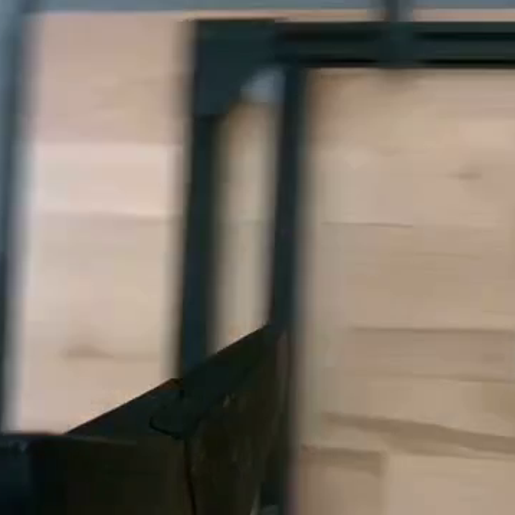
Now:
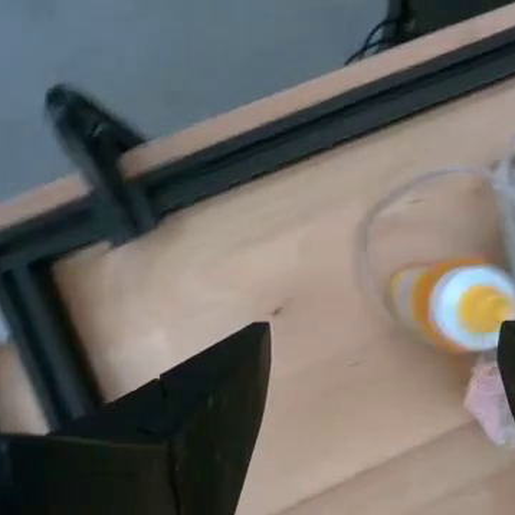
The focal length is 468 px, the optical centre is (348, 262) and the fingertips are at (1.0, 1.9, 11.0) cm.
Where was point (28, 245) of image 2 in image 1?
[308, 43]
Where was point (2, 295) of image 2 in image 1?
[279, 71]
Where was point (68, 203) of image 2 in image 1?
[353, 23]
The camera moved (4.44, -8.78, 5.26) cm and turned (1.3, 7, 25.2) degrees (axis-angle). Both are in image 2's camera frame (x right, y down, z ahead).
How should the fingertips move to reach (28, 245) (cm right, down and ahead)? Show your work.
In image 1: (308, 43)
Lens distortion: small
With the camera's turn undone = (308, 43) rotated by (-1.3, -7, -25.2) degrees = (162, 100)
Parallax in y = 100 - 245 = -145 px
Pixels from centre = 100 - 262 = -162 px
Depth = (focal length * move down - pixels from centre * move ahead) / parallax = (468 * (-8.78) - (-162) * 5.26) / (-145) = (-4109.04 - (-852.12)) / (-145) = -3256.92 / (-145) = 22.5 cm
Right of the camera ~ -15.6 cm
Down from the camera ~ -0.8 cm
Offset = (right, down, depth) - fingertips = (-15.6, -0.8, 22.5) - (1.0, 1.9, 11.0) = (-16.6, -2.7, 11.5) cm
Between the fingers? no
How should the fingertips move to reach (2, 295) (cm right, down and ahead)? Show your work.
In image 1: (279, 71)
Lens distortion: small
With the camera's turn undone = (279, 71) rotated by (-1.3, -7, -25.2) degrees = (146, 138)
Parallax in y = 138 - 295 = -157 px
Pixels from centre = 138 - 262 = -124 px
Depth = (focal length * move down - pixels from centre * move ahead) / parallax = (468 * (-8.78) - (-124) * 5.26) / (-157) = (-4109.04 - (-652.24)) / (-157) = -3456.8 / (-157) = 22.0 cm
Right of the camera ~ -16.5 cm
Down from the camera ~ 1.6 cm
Offset = (right, down, depth) - fingertips = (-16.5, 1.6, 22.0) - (1.0, 1.9, 11.0) = (-17.5, -0.3, 11.0) cm
Between the fingers? no
